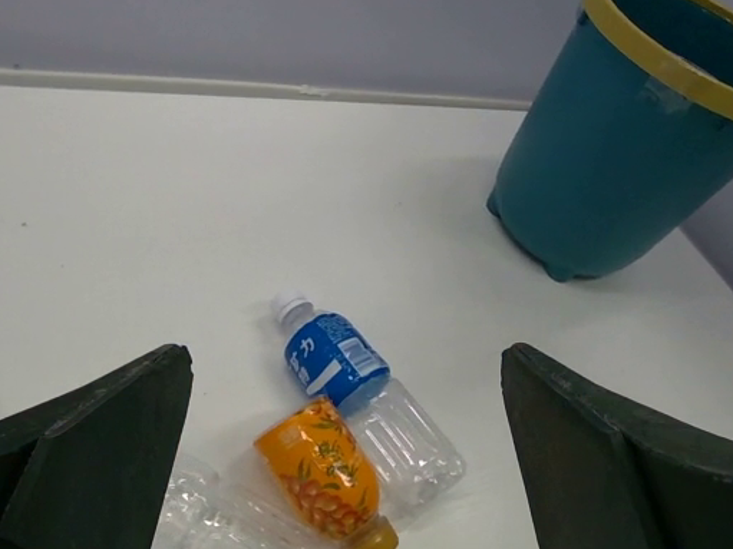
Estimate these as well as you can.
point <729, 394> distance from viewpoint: 63.5 cm.
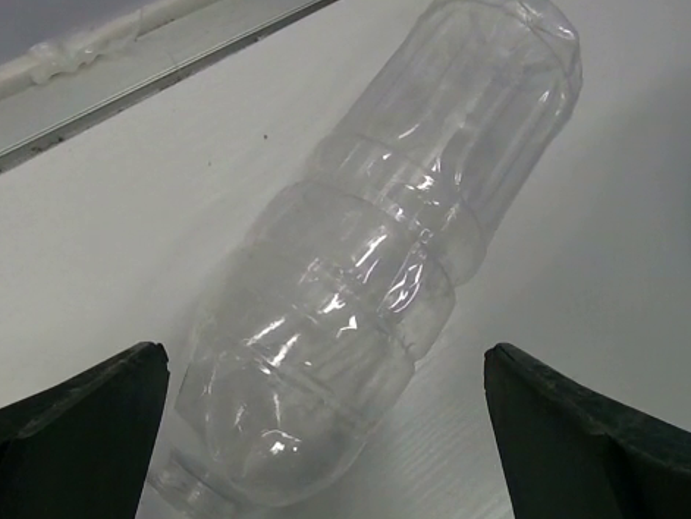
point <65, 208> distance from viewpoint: 19.4 cm.
